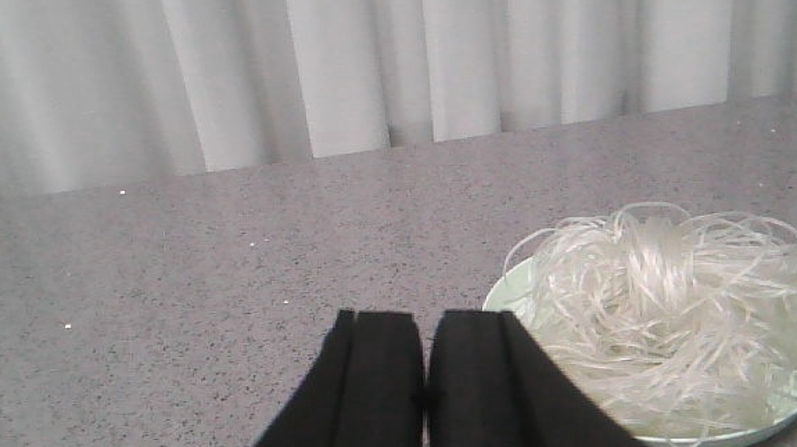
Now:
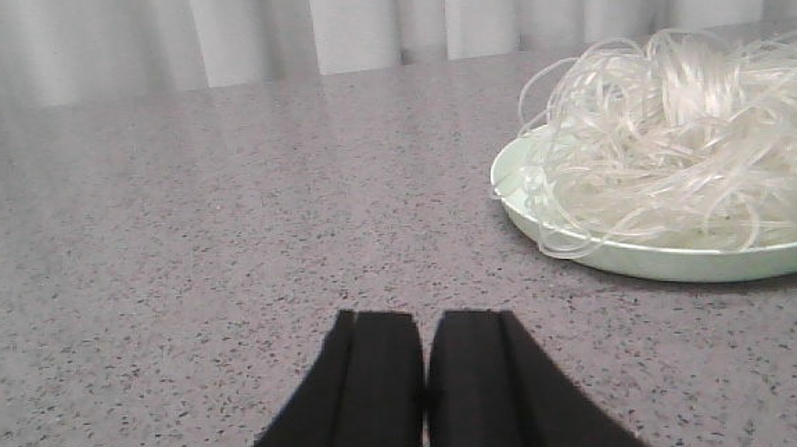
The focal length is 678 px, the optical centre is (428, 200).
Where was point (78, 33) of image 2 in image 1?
[78, 121]
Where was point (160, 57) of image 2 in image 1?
[157, 138]
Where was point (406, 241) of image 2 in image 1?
hidden
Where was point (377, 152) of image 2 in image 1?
[374, 271]
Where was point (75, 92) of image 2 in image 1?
[76, 175]
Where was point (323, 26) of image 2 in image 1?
[315, 113]
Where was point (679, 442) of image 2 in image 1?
out of view
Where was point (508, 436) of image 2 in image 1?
on the gripper
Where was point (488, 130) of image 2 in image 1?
[475, 245]
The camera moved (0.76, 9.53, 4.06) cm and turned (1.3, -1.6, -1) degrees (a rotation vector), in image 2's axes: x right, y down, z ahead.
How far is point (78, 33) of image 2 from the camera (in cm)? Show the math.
In image 1: (78, 121)
Lens distortion: small
Corrected for the turn = (78, 121) rotated by (-1.3, 1.6, 1) degrees = (104, 132)
Disparity in y = 132 - 33 = 99 px
Pixels from centre = 132 - 200 = -68 px
Depth = (focal length · move down - pixels from centre · move ahead) / disparity = (678 · 9.53 - (-68) · 4.06) / 99 = (6461.34 - (-276.08)) / 99 = 6737.42 / 99 = 68.1 cm
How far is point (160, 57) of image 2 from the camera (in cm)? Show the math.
In image 1: (157, 138)
Lens distortion: small
Corrected for the turn = (157, 138) rotated by (-1.3, 1.6, 1) degrees = (180, 150)
Disparity in y = 150 - 57 = 93 px
Pixels from centre = 150 - 200 = -50 px
Depth = (focal length · move down - pixels from centre · move ahead) / disparity = (678 · 9.53 - (-50) · 4.06) / 93 = (6461.34 - (-203)) / 93 = 6664.34 / 93 = 71.7 cm
